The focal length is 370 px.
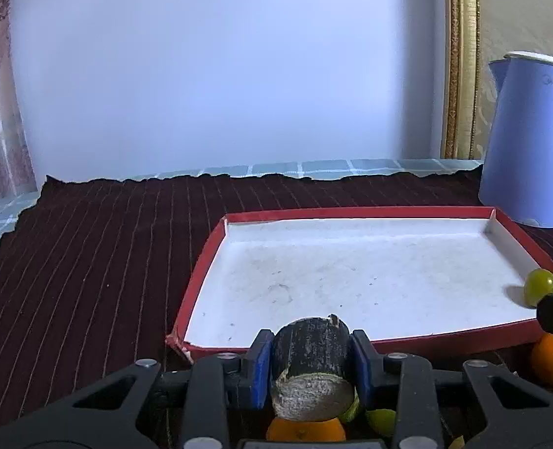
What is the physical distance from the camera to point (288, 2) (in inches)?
29.69

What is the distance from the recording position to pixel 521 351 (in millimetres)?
224

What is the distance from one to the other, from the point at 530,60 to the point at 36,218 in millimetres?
769

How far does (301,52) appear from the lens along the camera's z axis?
2.644 ft

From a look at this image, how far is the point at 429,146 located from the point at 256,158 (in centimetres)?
44.1

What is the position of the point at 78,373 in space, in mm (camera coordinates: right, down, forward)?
(-158, 112, 241)

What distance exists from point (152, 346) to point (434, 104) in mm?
794

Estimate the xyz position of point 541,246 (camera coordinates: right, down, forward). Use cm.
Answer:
(31.6, 2.1, 35.7)

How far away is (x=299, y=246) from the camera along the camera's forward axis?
38.6cm

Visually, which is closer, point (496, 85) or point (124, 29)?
point (496, 85)

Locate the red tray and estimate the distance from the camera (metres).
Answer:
(364, 276), 0.333 metres

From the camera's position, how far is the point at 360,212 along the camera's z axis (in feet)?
1.261

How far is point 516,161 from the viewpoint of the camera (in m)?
0.404

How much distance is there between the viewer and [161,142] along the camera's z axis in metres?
0.944

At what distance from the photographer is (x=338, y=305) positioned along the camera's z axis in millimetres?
299

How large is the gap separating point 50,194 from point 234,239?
1.545 ft

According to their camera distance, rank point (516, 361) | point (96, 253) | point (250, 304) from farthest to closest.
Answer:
point (96, 253), point (250, 304), point (516, 361)

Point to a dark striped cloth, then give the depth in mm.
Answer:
(70, 292), 339 mm

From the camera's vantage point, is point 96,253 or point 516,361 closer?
point 516,361
